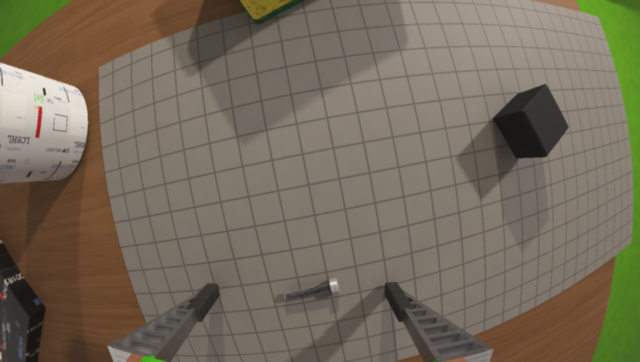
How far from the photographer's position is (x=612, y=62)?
0.156m

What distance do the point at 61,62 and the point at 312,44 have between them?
215mm

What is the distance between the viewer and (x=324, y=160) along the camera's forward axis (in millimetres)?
156

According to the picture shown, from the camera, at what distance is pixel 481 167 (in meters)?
0.158

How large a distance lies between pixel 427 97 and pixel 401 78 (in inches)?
0.75

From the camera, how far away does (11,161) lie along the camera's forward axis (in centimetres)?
8.9

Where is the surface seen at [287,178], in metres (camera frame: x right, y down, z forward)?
(-0.018, -0.001, 0.156)

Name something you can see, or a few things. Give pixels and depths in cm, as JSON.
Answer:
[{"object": "bolt", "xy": [314, 289], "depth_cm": 15.3}, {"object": "can", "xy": [39, 127], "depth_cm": 10.4}, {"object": "cube", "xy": [531, 123], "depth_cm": 12.5}]

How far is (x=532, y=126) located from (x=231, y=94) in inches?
6.88

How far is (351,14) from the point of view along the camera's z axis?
0.152 meters

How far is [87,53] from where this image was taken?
151 mm

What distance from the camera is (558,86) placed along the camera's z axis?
0.156m

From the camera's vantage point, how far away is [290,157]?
15.6 centimetres

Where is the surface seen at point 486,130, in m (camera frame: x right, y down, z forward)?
(0.107, -0.033, 0.157)

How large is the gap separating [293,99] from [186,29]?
89 millimetres
